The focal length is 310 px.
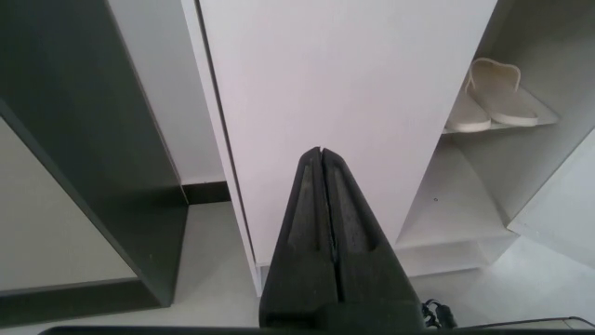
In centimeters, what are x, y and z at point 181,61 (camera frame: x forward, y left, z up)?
(54.0, 20.5, 19.6)

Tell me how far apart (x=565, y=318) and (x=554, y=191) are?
1.044 feet

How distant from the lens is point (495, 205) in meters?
0.599

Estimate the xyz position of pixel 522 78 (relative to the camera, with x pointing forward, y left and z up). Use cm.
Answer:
(51.9, -39.1, 16.1)

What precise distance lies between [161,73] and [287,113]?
14.00 inches

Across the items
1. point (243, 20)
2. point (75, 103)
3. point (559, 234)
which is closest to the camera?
point (243, 20)

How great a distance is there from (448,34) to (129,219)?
19.55 inches

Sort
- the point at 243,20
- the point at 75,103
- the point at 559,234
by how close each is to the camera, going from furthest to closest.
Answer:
the point at 559,234 > the point at 75,103 > the point at 243,20

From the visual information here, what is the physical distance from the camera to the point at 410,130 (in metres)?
0.350

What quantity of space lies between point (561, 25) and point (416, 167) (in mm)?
321

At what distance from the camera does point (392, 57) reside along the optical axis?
11.11 inches

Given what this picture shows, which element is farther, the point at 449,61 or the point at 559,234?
the point at 559,234

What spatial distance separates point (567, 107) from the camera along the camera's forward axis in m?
0.440

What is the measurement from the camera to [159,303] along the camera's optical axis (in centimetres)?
58.8

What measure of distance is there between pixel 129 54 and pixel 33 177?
0.280 m

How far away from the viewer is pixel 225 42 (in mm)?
254

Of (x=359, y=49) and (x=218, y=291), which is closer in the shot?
(x=359, y=49)

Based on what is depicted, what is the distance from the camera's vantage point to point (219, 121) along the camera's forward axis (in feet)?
1.019

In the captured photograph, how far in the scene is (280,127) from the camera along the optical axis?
0.326m

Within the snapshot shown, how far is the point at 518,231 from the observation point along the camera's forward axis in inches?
21.74

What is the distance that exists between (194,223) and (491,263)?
68.5 centimetres

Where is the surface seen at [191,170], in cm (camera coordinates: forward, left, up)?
(72.2, 25.0, 0.2)
